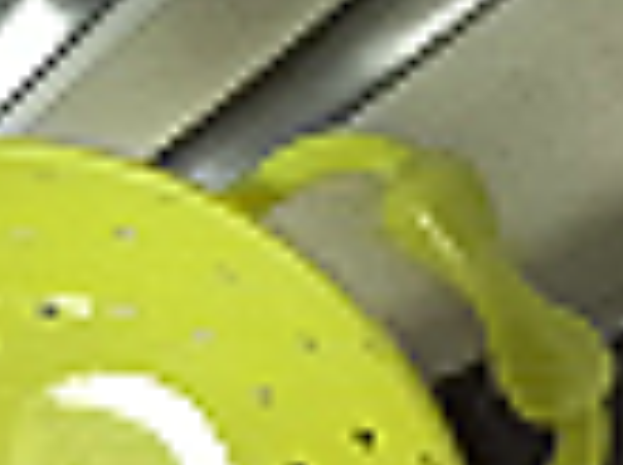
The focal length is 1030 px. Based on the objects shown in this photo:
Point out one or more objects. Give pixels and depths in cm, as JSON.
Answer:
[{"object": "lime-yellow perforated bowl", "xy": [5, 459], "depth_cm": 16.8}]

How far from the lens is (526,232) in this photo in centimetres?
90.6

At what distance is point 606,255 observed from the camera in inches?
34.12

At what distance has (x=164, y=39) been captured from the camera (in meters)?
1.14

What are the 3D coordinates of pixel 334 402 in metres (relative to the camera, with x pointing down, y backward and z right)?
(0.026, -0.158, 0.004)

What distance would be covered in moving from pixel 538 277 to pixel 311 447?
0.77 m

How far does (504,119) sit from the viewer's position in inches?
35.62

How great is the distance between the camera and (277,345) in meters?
0.16

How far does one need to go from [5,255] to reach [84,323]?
0.055 ft

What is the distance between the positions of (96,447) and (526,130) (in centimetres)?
76.8

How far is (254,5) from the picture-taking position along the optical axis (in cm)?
105.5

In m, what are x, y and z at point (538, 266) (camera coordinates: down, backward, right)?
(0.030, -0.903, 0.200)

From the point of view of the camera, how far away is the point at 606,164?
2.809 ft

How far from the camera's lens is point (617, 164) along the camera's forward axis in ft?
2.79
